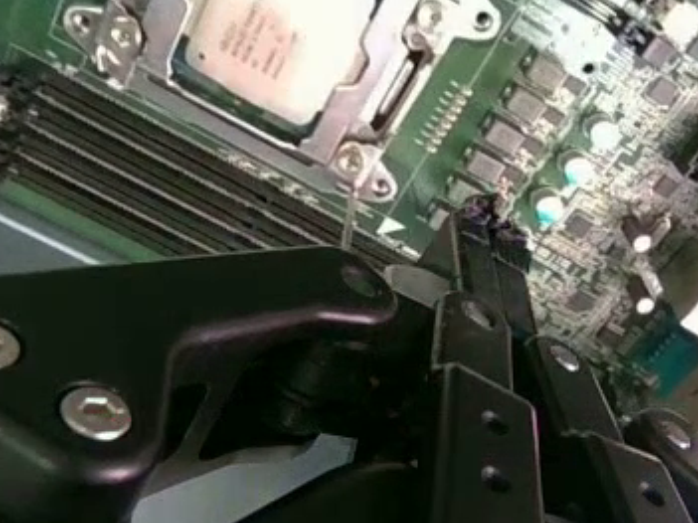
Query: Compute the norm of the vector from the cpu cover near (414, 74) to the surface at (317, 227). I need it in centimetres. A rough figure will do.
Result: Straight line: 6 cm.
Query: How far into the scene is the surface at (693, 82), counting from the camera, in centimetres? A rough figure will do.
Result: It's 21 cm away.
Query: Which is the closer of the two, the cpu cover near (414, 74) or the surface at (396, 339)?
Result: The surface at (396, 339), by the look of it.
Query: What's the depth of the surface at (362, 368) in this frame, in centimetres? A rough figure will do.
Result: Close to 11 cm.
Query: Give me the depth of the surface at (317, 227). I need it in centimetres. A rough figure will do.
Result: Estimated at 24 cm.
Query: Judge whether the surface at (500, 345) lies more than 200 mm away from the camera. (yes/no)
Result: No.
